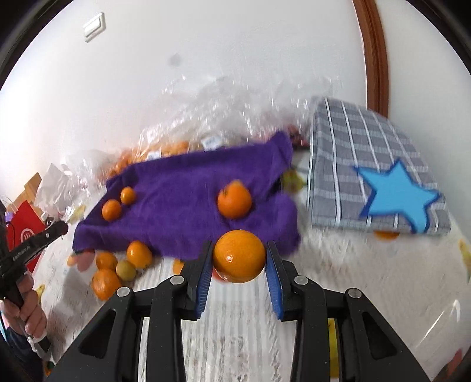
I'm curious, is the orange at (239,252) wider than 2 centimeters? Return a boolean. True
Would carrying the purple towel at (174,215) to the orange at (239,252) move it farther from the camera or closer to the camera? Closer.
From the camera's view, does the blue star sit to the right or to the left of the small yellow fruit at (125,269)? Right.
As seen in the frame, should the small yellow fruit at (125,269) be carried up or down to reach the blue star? Up.
